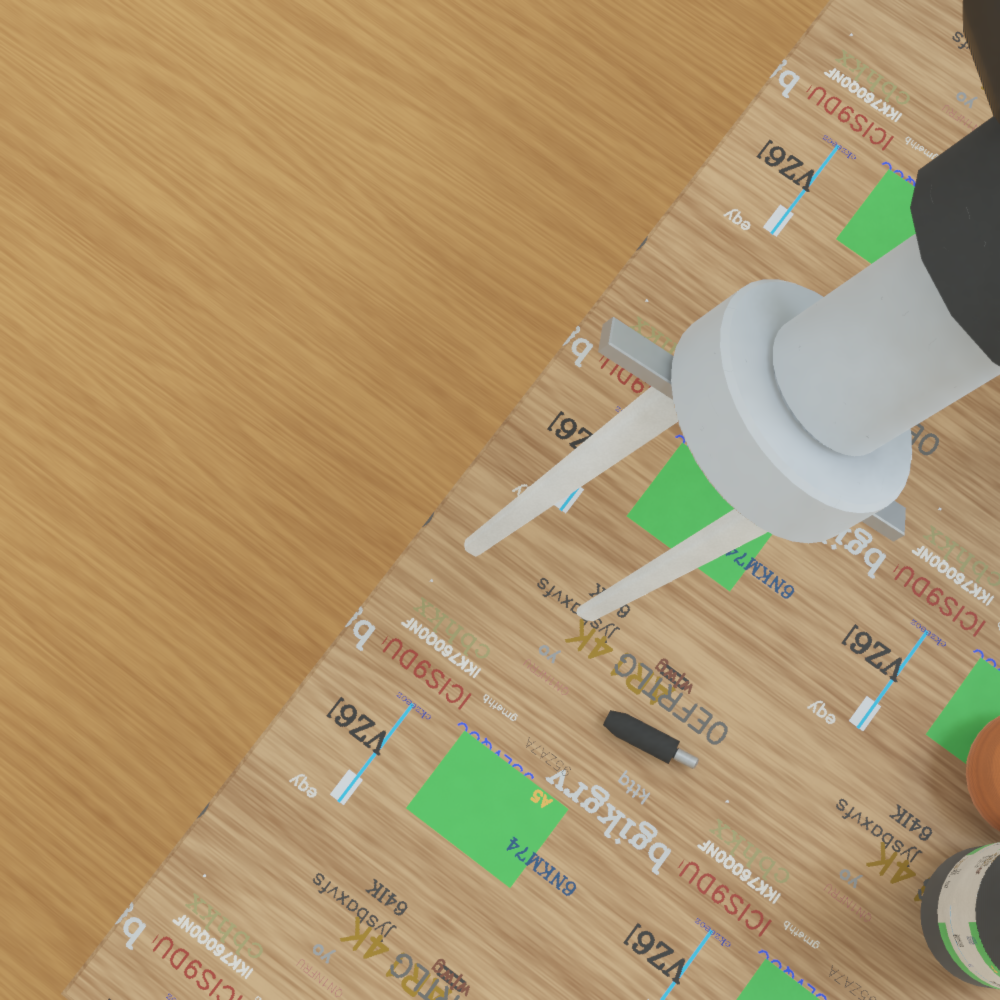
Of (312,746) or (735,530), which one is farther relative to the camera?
(312,746)

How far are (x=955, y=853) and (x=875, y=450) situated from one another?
1.048 feet

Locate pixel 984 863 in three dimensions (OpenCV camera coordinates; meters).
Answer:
(0.186, 0.140, 0.795)

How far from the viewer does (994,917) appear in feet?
2.47

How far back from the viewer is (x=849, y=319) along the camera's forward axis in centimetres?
59.6

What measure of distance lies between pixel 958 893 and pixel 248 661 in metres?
0.87

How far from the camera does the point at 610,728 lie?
35.46 inches

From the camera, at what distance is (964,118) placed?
37.92 inches

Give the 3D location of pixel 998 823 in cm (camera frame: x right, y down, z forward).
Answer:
(20.8, 13.5, 86.3)

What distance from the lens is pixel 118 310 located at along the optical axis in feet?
5.44

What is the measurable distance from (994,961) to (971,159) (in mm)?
346

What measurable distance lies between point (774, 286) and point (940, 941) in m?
0.34

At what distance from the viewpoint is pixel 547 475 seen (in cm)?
68.6

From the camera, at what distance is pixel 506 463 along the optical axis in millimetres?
934

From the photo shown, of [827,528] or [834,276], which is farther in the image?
[834,276]

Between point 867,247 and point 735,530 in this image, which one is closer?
point 735,530

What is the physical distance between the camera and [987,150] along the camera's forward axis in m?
0.55
